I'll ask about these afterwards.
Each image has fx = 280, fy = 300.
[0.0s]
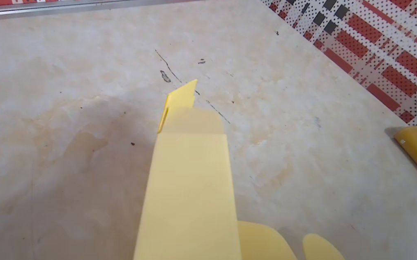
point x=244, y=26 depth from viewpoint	53.6 cm
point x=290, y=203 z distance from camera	31.0 cm
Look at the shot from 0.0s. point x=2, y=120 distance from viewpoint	23.5 cm
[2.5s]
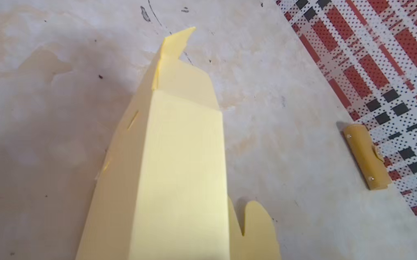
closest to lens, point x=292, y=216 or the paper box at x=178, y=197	The paper box at x=178, y=197
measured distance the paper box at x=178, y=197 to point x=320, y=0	63.7 cm
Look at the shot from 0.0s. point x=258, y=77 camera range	44.6 cm
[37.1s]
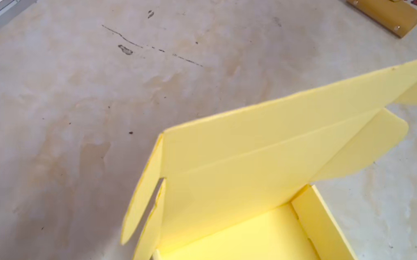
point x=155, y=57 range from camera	35.5 cm
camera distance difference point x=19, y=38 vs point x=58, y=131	5.1 cm
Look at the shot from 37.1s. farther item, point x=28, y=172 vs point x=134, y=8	Point x=134, y=8
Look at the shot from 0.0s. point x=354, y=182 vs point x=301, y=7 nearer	Point x=354, y=182
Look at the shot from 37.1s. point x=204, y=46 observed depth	38.3 cm
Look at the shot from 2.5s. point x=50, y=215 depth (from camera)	17.2 cm
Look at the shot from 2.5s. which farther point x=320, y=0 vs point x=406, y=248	Point x=320, y=0
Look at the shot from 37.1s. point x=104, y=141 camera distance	28.3 cm
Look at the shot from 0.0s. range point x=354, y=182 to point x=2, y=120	40.3 cm
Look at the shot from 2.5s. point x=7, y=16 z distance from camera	21.7 cm
